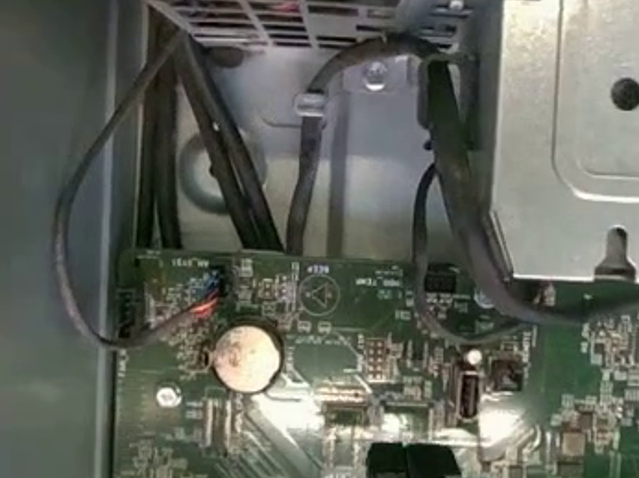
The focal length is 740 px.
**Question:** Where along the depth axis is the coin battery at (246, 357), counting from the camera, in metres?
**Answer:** about 0.222 m

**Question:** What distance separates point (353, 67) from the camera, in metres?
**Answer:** about 0.228 m

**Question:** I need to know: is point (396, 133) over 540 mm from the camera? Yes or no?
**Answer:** no

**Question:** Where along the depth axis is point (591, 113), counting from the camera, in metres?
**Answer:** about 0.134 m

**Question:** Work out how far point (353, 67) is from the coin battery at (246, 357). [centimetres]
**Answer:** about 9.5 cm

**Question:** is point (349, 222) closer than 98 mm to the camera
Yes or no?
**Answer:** no

